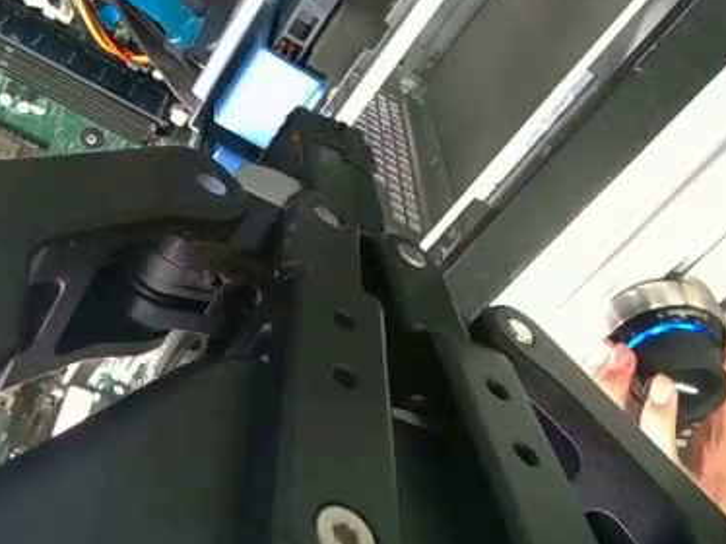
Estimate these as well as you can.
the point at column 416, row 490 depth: 85mm
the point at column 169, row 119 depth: 343mm
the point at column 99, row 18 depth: 291mm
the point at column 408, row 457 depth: 90mm
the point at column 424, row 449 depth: 93mm
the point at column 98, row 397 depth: 472mm
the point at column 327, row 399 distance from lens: 79mm
